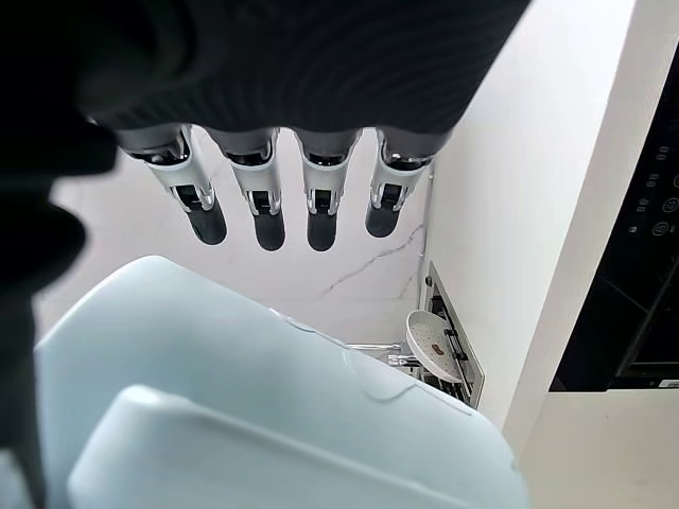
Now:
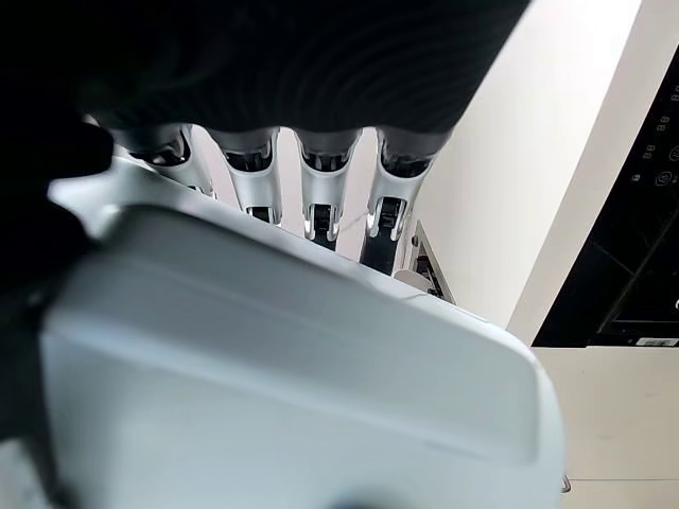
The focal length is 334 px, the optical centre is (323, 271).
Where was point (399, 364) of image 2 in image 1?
[380, 419]
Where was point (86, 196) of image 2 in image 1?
[158, 302]
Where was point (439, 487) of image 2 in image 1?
out of view
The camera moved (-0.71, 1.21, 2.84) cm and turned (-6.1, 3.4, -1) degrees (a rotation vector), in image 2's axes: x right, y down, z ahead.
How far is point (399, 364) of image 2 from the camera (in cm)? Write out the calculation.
Same point in image 1: (380, 419)
Lens distortion: small
Without the rotation = (380, 419) rotated by (6.1, -3.4, 1) degrees = (356, 378)
Parallax in x = 356 − 399 = -43 px
Pixels from centre = 356 − 323 = 33 px
Depth = (focal length × move right − pixels from centre × move ahead) ÷ parallax = (334 × (-0.71) − 33 × 2.84) ÷ (-43) = (-237.14 − 93.72) ÷ (-43) = -330.86 ÷ (-43) = 7.7 cm
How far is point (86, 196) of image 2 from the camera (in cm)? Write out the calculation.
Same point in image 1: (158, 302)
Lens distortion: small
Without the rotation = (158, 302) rotated by (6.1, -3.4, 1) degrees = (133, 264)
Parallax in y = 264 − 196 = 68 px
Pixels from centre = 264 − 271 = -7 px
Depth = (focal length × move down − pixels from centre × move ahead) ÷ parallax = (334 × 1.21 − (-7) × 2.84) ÷ 68 = (404.14 − (-19.88)) ÷ 68 = 424.02 ÷ 68 = 6.2 cm
